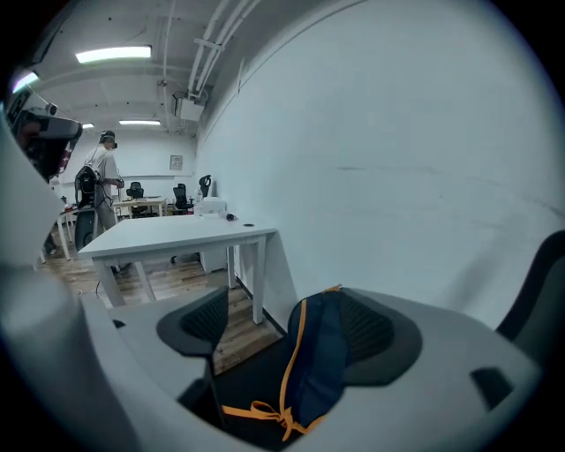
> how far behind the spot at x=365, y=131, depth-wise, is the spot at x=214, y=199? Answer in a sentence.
The spot at x=214, y=199 is 99.1 cm farther back.
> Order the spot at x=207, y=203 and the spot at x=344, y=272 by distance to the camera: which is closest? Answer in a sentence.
It looks like the spot at x=344, y=272 is nearer.
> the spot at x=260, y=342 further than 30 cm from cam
Yes
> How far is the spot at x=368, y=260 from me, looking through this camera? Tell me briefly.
Roughly 37.8 cm.
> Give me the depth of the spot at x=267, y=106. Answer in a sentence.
It's roughly 71.3 cm from the lens.
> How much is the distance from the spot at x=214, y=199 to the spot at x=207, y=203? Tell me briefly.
Looks like 9.9 cm.
